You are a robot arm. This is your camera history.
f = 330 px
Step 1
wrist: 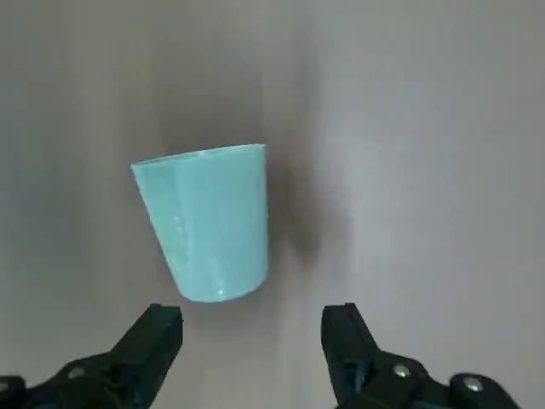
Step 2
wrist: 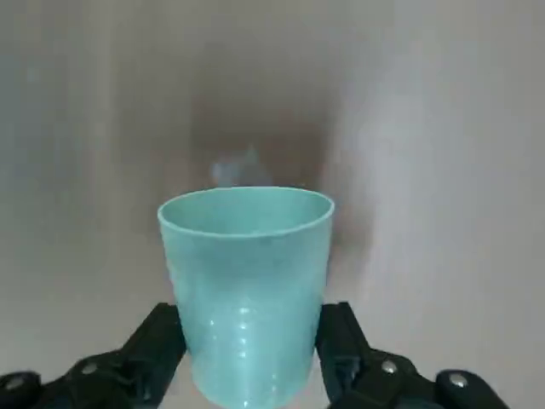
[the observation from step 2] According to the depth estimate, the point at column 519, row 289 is 19.3 centimeters from the camera.
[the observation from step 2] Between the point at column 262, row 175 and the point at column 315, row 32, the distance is 8.2 centimeters.
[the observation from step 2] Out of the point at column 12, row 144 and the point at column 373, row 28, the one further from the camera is the point at column 12, row 144.
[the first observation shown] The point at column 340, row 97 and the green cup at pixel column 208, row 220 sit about 12.2 centimeters from each other.
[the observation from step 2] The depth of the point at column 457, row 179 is 18.4 centimeters.
